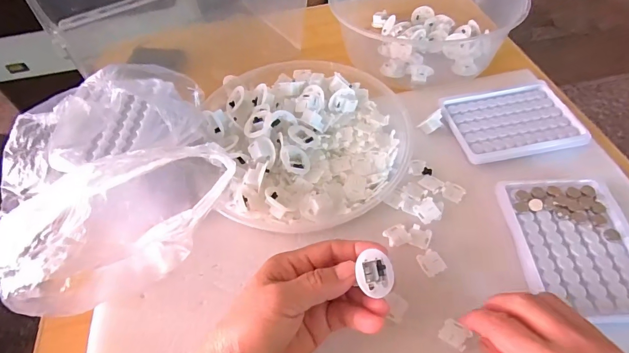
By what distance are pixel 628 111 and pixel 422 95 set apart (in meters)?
1.399

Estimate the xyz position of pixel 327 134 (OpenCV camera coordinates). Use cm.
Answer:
(1.4, -4.6, 39.9)

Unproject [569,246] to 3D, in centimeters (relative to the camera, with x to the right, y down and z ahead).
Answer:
(21.7, 5.9, 31.6)

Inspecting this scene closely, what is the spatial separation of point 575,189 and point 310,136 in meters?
0.254

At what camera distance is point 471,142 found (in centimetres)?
39.5

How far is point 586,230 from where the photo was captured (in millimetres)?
322

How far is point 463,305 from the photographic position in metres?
0.300

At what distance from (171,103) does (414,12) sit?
403mm

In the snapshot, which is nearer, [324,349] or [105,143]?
[105,143]

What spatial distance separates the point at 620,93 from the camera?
1.439 meters

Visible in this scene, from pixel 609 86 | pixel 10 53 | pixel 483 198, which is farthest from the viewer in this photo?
pixel 609 86

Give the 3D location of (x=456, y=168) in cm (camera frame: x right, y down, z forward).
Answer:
(14.8, -0.8, 38.6)

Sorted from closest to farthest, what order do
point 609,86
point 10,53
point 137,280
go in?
point 137,280, point 10,53, point 609,86

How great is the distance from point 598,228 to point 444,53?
281 mm

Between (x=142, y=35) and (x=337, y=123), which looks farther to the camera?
(x=142, y=35)

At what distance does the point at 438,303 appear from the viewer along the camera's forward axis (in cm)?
30.4

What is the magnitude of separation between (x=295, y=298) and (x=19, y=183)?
24.1cm

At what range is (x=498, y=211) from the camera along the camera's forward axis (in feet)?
1.135

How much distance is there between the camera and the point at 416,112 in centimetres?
44.2

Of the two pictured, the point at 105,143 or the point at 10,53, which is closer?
the point at 105,143

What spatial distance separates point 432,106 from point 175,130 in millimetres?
302

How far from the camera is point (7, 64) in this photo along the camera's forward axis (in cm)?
113.8

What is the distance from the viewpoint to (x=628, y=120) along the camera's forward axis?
1381 mm
